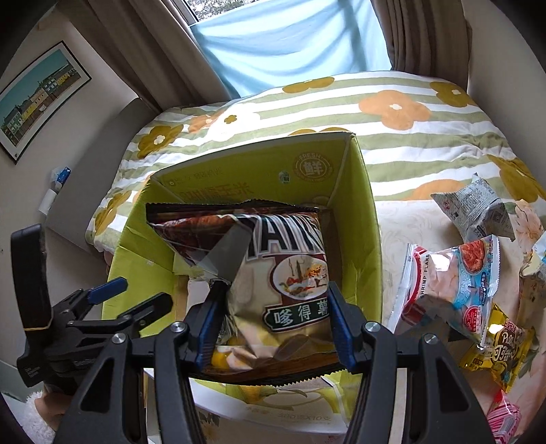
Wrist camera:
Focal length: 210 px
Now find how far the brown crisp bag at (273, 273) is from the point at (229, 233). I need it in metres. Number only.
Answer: 0.027
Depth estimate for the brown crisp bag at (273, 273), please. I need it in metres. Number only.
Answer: 0.091
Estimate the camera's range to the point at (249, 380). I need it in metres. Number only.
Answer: 0.085
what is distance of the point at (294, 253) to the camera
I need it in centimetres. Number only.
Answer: 9.6
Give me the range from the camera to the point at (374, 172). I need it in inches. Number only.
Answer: 19.6
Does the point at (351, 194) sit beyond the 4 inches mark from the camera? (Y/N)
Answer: Y
